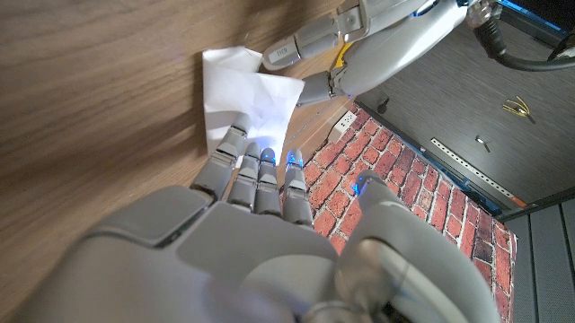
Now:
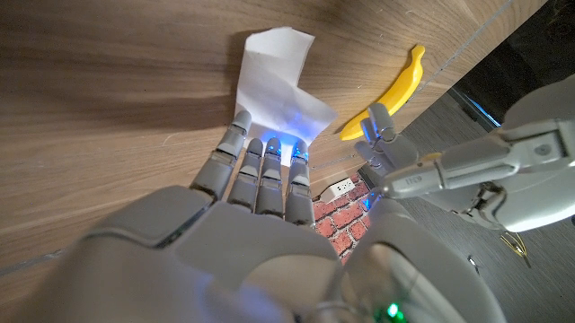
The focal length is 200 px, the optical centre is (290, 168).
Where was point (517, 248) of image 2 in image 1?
[520, 110]
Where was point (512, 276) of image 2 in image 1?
[519, 138]
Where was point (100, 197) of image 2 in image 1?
hidden
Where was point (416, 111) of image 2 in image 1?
hidden
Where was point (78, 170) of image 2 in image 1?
[154, 190]
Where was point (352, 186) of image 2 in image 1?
[354, 117]
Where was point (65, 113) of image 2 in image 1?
[137, 146]
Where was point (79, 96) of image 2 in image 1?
[143, 127]
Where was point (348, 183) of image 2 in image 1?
[349, 116]
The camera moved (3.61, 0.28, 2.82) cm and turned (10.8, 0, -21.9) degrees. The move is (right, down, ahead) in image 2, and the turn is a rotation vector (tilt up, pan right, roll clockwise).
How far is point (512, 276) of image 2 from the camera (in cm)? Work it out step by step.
Match in image 1: (519, 138)
Lens distortion: small, but non-square pixels can throw off triangulation
Depth by eye ≈ 156.4 cm
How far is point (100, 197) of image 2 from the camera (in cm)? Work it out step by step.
Match in image 1: hidden, so can't triangulate
Depth by eye ≈ 19.8 cm
